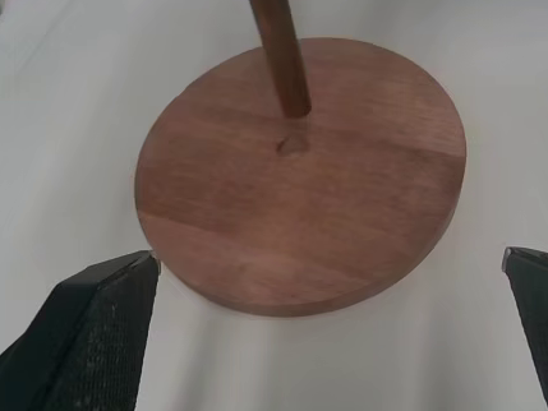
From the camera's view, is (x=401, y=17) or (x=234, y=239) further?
(x=401, y=17)

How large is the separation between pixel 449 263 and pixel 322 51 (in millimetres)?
125

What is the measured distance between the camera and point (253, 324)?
19.2cm

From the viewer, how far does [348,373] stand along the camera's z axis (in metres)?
0.17

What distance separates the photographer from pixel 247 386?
0.18 metres

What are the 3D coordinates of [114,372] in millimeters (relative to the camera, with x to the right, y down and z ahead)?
(-25, 26, 79)

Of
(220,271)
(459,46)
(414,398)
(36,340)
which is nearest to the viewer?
(36,340)

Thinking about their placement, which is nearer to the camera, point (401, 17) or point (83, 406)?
point (83, 406)

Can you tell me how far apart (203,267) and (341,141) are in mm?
80

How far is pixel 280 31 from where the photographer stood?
17.7 cm

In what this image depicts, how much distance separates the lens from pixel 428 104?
0.22m

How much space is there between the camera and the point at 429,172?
7.90 inches

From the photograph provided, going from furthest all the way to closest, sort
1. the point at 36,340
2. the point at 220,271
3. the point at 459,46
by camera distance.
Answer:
1. the point at 459,46
2. the point at 220,271
3. the point at 36,340

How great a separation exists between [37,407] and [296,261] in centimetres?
14.0

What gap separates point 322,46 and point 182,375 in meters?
0.17

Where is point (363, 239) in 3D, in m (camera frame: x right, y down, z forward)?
(0.034, 0.013, 0.192)

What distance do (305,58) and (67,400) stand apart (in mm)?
217

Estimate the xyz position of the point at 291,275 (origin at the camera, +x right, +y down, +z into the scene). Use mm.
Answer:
(7, 27, 191)

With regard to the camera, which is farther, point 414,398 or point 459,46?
point 459,46

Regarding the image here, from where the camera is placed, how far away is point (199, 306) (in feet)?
0.66

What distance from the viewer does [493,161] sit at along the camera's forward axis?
0.680 feet

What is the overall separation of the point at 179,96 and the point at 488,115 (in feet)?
0.49

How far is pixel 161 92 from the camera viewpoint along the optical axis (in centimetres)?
28.0
